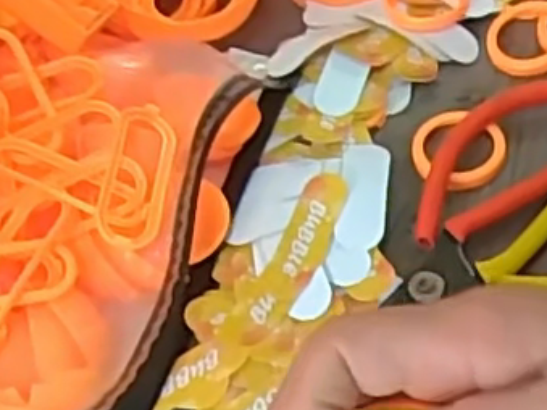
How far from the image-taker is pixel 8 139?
1.128 feet

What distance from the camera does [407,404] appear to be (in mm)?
255

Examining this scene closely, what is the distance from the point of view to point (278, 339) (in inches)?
13.17

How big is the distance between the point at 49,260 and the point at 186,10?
16.3 centimetres

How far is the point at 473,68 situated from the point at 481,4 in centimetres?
3.1

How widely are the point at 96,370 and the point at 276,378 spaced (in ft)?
0.19

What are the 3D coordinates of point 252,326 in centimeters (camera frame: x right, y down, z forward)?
(-0.7, 4.1, 34.0)

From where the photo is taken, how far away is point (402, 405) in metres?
0.26

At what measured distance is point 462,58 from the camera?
0.41m

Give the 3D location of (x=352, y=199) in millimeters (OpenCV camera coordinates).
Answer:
(28, -2, 361)

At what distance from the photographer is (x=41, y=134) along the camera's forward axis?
0.35 metres

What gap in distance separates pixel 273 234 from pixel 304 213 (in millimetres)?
13

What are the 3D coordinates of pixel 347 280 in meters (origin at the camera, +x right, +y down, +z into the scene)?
(0.026, 0.026, 0.346)

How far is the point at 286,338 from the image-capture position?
0.34 metres

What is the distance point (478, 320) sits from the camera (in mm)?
244

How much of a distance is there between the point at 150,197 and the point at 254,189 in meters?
0.05

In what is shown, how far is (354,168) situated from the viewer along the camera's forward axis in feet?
1.22
